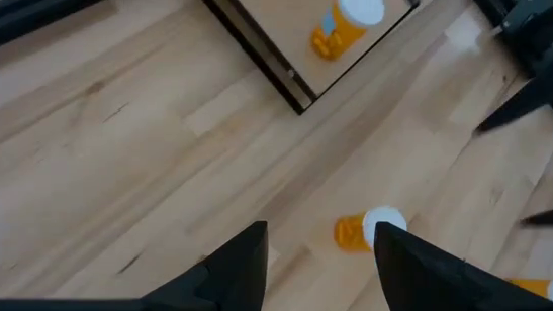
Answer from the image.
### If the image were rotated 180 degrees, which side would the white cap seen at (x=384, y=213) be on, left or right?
left

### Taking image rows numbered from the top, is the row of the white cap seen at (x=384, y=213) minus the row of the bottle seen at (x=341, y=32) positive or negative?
positive

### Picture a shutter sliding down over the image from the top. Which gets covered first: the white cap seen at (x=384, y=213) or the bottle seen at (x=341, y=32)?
the bottle

